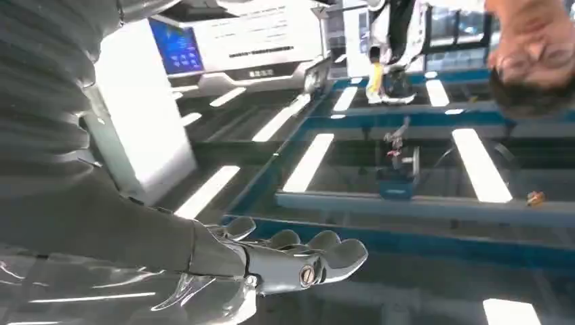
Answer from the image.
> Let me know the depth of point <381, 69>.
186 centimetres.
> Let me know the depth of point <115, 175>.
313 centimetres.
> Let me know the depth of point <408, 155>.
225 centimetres.
